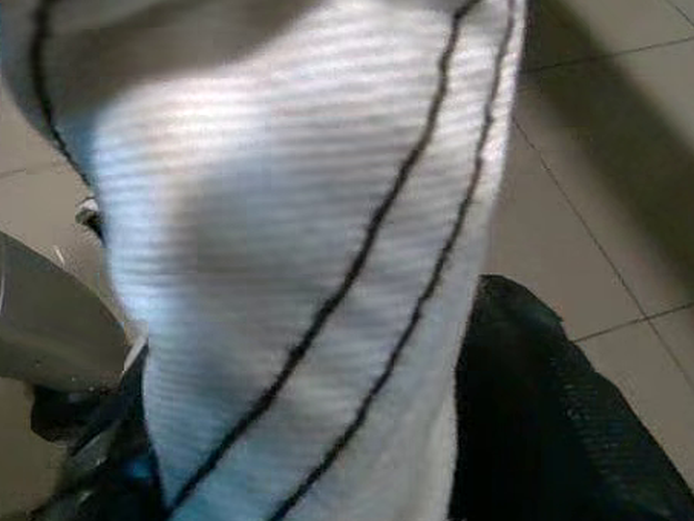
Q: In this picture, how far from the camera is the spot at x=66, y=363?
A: The spot at x=66, y=363 sits about 453 mm away.
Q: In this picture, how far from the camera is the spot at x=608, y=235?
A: The spot at x=608, y=235 sits about 1037 mm away.
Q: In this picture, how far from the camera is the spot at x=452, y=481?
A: The spot at x=452, y=481 sits about 65 mm away.
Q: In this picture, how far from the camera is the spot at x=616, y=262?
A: The spot at x=616, y=262 sits about 1021 mm away.
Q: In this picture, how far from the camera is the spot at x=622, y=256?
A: The spot at x=622, y=256 sits about 1026 mm away.
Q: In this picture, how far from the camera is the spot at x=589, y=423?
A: The spot at x=589, y=423 sits about 66 mm away.
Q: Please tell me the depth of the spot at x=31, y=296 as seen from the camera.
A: Close to 406 mm.
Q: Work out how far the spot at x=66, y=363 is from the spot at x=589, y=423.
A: Roughly 462 mm in a straight line.
